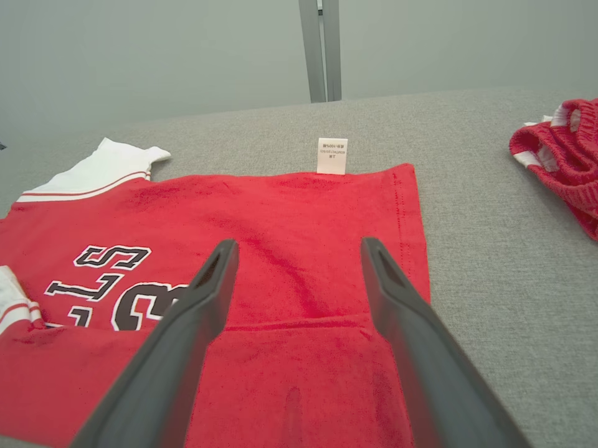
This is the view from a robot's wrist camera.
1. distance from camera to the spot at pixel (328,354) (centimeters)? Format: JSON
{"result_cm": 17.8}
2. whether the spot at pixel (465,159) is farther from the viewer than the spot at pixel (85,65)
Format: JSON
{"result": false}
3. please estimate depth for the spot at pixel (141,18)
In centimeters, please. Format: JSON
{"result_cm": 63.3}
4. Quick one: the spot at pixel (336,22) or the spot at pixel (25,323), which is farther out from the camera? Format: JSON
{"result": "spot at pixel (336,22)"}
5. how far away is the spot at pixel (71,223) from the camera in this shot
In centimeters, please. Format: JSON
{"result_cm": 29.2}
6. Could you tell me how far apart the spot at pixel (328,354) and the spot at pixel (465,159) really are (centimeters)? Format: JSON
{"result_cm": 22.3}
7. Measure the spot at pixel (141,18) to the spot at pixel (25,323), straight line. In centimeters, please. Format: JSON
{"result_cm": 68.2}
